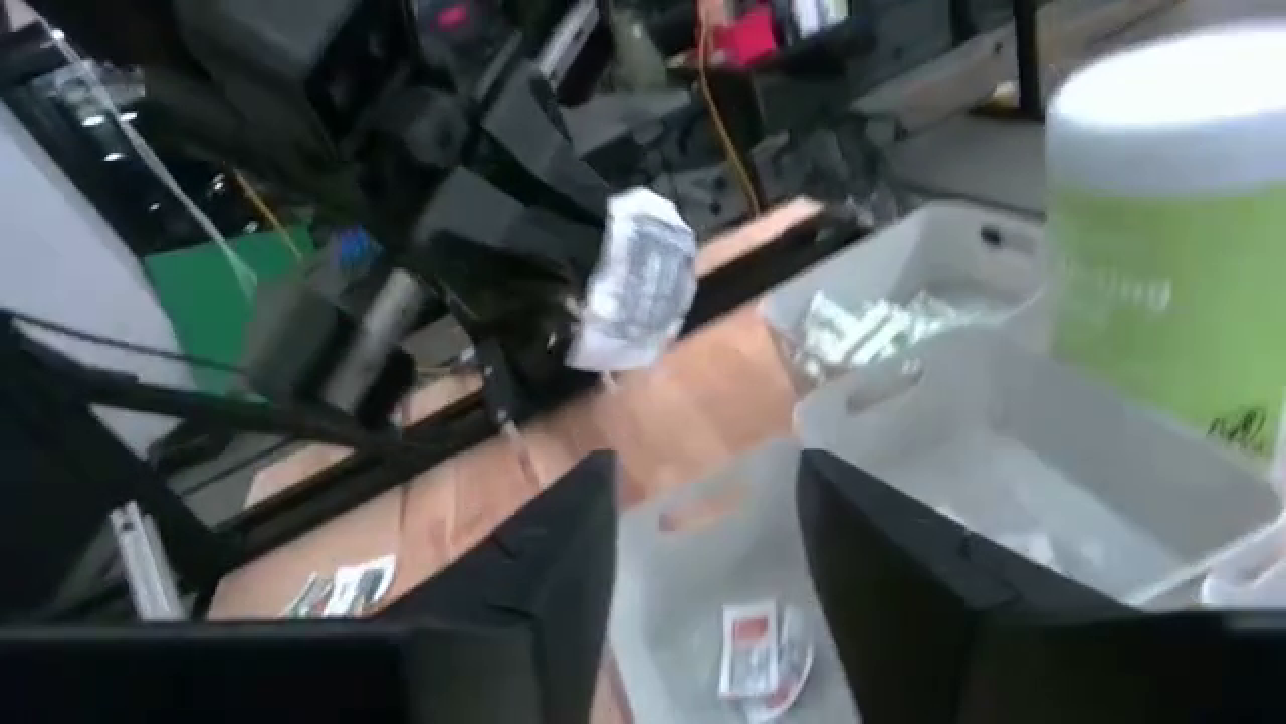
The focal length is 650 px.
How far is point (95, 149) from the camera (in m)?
2.72
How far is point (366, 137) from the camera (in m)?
0.20
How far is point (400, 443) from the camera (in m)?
0.63
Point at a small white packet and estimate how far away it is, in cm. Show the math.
Location: (748, 662)
Endpoints: (722, 650), (778, 650)
Size in the image = 778 - 722 = 56 px
True size: about 3.1 cm
Distance = focal length * true size / size in the image = 650 * 3.1 / 56 = 36.0 cm
